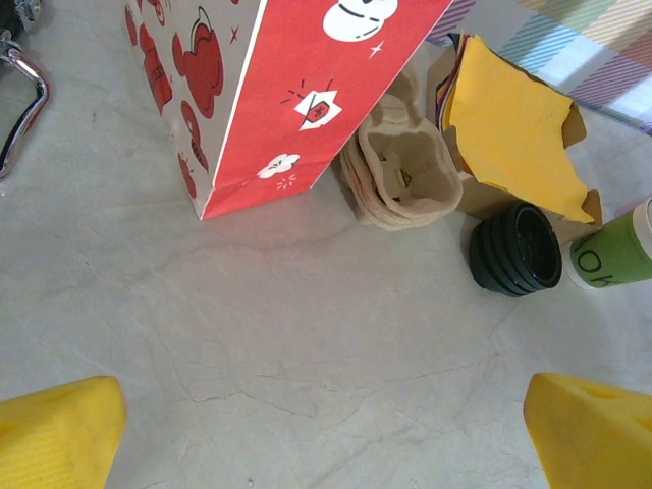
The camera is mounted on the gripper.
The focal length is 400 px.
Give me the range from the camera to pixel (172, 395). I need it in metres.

I'd say 0.28 metres.

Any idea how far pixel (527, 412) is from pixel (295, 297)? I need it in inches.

~10 inches

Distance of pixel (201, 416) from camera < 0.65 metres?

Yes.

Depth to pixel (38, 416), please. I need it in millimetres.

It's 71 millimetres away.

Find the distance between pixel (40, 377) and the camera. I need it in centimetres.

It's 25 centimetres away.

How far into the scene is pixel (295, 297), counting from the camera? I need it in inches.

About 13 inches from the camera.

